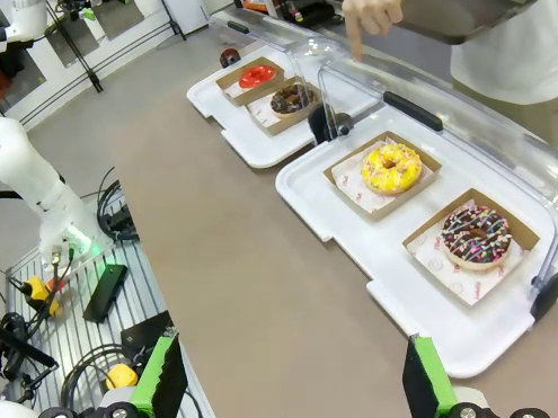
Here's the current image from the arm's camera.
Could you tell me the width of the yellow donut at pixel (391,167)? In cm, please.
Roughly 9.3 cm

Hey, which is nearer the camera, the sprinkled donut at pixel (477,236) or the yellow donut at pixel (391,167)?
The sprinkled donut

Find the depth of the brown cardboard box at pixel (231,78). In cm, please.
Roughly 98.8 cm

